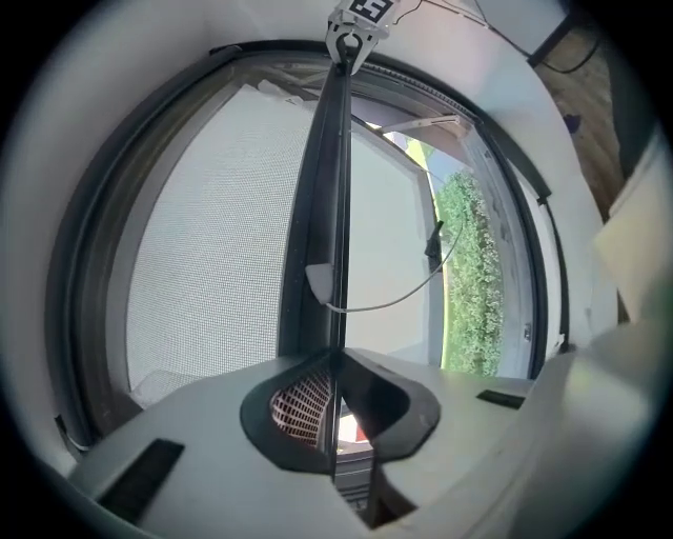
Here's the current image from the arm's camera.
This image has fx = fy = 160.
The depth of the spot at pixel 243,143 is 25.8 cm.
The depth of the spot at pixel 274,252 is 27.0 cm.
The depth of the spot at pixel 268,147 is 28.7 cm.
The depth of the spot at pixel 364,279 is 36.2 cm.
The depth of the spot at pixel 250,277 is 24.3 cm.
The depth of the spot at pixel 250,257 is 24.7 cm.
